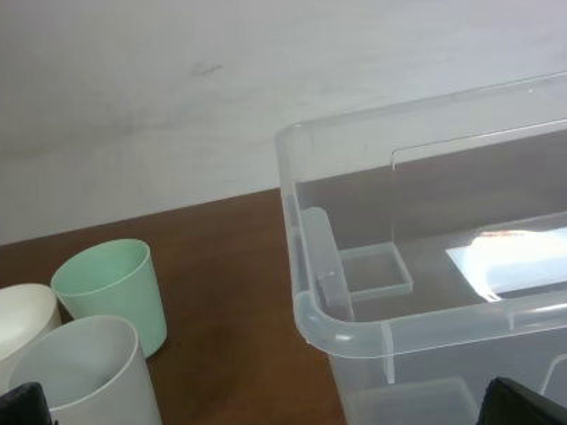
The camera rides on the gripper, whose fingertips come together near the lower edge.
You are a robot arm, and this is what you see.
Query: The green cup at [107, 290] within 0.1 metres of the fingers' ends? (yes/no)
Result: No
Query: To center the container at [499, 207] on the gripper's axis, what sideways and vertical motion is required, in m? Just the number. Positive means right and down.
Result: (0.213, 0.081)
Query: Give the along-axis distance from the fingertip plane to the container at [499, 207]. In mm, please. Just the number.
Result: 322
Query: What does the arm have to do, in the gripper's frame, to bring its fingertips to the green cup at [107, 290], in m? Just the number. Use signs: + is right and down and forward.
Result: (-0.115, 0.096, 0.199)
